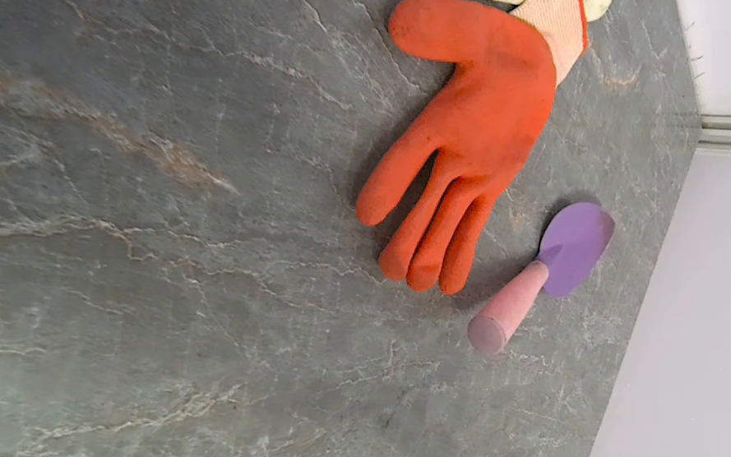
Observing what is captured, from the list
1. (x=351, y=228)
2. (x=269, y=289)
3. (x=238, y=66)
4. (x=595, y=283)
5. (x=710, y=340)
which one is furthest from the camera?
(x=710, y=340)

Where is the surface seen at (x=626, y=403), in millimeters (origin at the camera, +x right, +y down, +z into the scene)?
(305, 192, 594)

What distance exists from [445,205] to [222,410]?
0.490 ft

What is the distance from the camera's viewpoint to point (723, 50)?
1.966ft

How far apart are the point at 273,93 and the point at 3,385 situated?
0.137m

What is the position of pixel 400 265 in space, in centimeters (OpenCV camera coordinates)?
(2.0, 1.9, 28.9)

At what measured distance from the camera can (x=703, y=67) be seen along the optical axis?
0.635m

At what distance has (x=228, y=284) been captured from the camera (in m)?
0.244

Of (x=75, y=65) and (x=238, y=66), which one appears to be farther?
(x=238, y=66)

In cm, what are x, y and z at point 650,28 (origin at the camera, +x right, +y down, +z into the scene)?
(26.8, -17.5, 49.7)

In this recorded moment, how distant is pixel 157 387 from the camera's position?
0.229m

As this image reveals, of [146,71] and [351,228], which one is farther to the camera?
[351,228]

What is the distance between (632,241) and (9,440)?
1.759 feet

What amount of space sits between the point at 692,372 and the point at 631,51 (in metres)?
0.342

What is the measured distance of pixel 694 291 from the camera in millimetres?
607

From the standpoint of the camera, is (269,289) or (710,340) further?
(710,340)

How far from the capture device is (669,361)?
0.588 meters

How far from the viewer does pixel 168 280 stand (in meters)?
0.228

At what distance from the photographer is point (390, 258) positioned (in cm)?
28.8

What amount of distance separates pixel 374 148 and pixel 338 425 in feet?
0.455

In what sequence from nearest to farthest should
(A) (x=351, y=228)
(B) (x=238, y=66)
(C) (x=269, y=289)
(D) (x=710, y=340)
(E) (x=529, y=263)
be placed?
(B) (x=238, y=66) → (C) (x=269, y=289) → (A) (x=351, y=228) → (E) (x=529, y=263) → (D) (x=710, y=340)

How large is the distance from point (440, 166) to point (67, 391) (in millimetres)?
190

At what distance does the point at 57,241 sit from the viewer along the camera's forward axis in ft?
0.664
